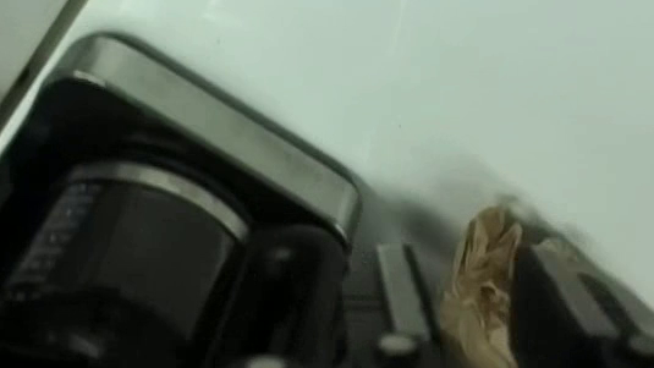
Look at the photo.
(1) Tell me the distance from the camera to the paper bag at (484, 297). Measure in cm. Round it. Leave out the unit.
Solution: 52
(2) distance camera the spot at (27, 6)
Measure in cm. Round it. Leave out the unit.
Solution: 74
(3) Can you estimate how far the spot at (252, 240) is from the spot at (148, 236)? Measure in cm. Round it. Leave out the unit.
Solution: 6
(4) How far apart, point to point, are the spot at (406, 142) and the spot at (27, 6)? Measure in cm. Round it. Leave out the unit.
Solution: 39
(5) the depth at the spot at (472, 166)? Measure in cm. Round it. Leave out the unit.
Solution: 52
